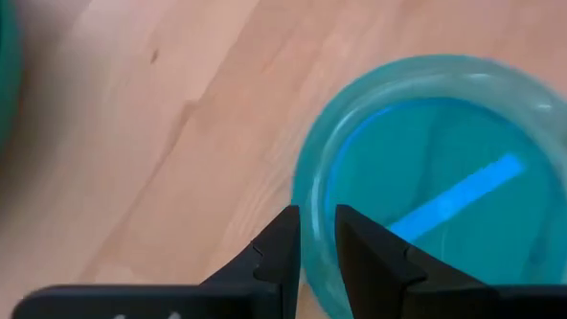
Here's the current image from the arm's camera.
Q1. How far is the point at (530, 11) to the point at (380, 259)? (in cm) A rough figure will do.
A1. Just about 21 centimeters.

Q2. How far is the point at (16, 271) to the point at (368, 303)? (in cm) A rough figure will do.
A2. Just about 17 centimeters.

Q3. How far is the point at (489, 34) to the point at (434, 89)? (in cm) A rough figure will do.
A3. Just about 6 centimeters.

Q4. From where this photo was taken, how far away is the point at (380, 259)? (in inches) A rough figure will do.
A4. Its depth is about 3 inches.

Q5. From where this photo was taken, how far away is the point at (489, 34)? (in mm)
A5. Around 183 millimeters.

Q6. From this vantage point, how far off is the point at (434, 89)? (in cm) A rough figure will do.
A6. Depth: 16 centimeters.

